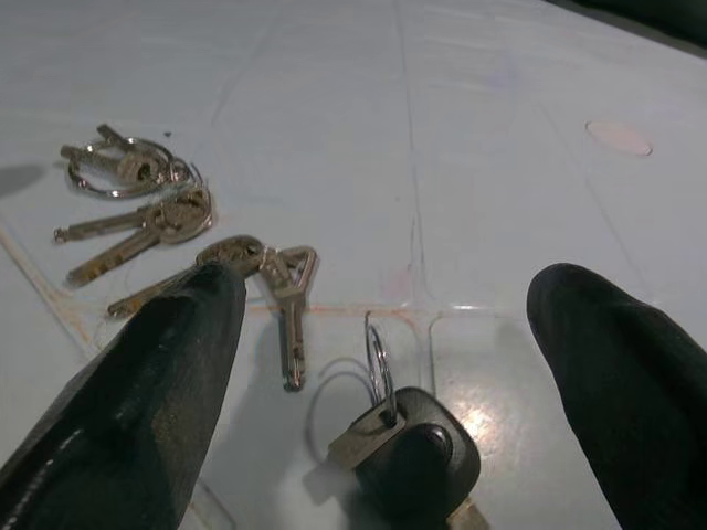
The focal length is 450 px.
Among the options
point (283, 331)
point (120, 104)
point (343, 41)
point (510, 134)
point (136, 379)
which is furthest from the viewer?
point (343, 41)

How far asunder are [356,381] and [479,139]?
18.6cm

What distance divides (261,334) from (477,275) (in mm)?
89

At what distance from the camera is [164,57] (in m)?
0.27

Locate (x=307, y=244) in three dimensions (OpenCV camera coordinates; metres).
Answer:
(-0.019, -0.005, 0.174)

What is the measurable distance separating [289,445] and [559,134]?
0.27 m

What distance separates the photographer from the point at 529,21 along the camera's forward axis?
0.52 meters

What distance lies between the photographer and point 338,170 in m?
0.22

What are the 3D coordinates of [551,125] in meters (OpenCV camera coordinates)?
(0.133, -0.090, 0.307)

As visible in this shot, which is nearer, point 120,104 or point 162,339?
point 162,339

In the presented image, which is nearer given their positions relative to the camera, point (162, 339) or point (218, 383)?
point (162, 339)

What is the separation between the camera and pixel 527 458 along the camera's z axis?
12.6 cm

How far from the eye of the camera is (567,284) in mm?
93

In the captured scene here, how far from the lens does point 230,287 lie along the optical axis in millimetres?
98

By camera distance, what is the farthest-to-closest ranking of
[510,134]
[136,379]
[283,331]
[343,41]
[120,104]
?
[343,41] → [510,134] → [120,104] → [283,331] → [136,379]

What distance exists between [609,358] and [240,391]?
94mm

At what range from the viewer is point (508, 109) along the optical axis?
1.024ft

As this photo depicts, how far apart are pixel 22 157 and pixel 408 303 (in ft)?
0.54

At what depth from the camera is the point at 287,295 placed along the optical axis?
5.96 inches

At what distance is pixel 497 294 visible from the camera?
0.17 meters

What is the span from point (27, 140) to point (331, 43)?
0.735 ft

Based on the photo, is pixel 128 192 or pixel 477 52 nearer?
pixel 128 192

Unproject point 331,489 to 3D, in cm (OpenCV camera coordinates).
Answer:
(-0.6, 5.8, 11.2)
